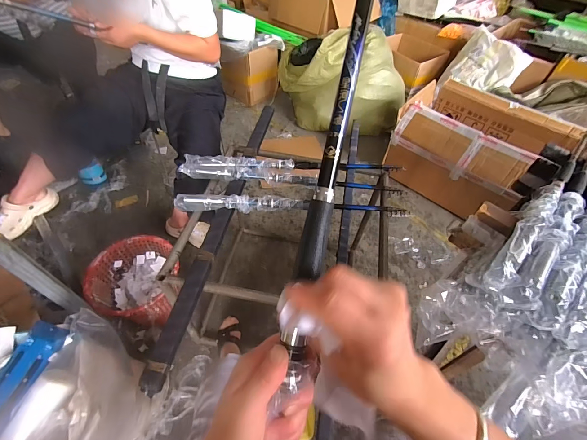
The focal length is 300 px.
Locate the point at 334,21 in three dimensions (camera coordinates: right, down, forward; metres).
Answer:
(0.266, -1.286, 1.920)

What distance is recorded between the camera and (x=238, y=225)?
1.336m

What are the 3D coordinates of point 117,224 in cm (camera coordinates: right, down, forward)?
(-79.7, 1.9, 134.5)

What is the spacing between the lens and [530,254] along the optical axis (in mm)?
509

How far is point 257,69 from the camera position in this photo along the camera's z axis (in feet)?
5.964

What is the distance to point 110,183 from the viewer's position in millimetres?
1454

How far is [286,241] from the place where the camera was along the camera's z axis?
1351 millimetres

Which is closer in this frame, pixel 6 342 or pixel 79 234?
pixel 6 342

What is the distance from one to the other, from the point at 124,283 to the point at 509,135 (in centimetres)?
186.7

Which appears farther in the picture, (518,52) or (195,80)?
(518,52)

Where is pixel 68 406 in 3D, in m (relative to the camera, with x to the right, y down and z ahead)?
(-0.444, 0.367, 0.585)

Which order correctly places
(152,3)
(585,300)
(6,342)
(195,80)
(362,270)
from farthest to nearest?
(362,270) → (195,80) → (152,3) → (6,342) → (585,300)

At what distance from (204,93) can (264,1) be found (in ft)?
6.016

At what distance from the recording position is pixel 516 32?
1737mm

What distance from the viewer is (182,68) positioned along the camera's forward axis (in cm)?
101.4

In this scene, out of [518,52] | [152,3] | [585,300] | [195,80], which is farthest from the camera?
[518,52]

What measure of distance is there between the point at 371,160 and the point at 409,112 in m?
0.528

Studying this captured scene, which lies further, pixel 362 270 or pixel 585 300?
pixel 362 270

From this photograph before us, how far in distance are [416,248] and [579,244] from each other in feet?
2.794

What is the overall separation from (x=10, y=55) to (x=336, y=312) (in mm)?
1805

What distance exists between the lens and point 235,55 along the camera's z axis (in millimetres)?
1770

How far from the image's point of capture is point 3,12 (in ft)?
3.570

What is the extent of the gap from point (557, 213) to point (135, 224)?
4.744 ft
